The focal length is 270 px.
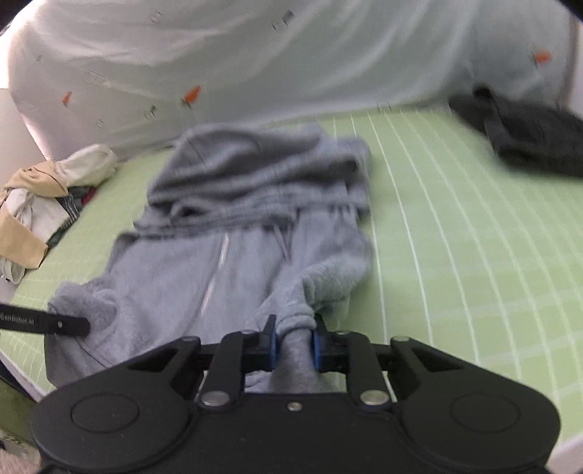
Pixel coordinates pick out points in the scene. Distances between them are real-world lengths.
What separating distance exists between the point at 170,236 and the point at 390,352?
1.075 ft

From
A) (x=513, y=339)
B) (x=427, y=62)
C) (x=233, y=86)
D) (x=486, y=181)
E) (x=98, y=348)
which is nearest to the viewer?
(x=513, y=339)

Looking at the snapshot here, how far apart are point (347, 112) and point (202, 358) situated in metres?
0.580

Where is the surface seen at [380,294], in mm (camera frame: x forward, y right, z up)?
(223, 71, -34)

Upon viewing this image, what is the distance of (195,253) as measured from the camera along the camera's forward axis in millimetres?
302

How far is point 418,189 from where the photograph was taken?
1.009 ft

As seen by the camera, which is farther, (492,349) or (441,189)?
(441,189)

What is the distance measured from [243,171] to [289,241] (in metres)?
0.117

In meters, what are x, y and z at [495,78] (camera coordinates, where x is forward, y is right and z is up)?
(0.379, 0.431, 0.384)

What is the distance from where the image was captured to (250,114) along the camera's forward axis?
0.572 metres

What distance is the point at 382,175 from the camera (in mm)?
342

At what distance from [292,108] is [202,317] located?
50.8 cm

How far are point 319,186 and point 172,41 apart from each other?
1.684 feet

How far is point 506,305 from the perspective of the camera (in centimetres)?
18.2

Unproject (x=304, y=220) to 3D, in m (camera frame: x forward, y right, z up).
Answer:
(0.287, 0.007, 0.036)

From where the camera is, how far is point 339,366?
8.9 cm

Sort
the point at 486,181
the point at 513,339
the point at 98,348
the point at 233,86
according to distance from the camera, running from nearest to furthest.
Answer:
the point at 513,339
the point at 98,348
the point at 486,181
the point at 233,86

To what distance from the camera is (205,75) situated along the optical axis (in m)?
0.494

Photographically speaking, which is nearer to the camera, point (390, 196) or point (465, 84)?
point (390, 196)

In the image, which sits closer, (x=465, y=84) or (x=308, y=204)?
(x=308, y=204)

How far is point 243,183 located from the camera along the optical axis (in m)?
0.319

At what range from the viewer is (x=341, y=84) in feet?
1.643

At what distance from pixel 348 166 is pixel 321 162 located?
3.1 cm
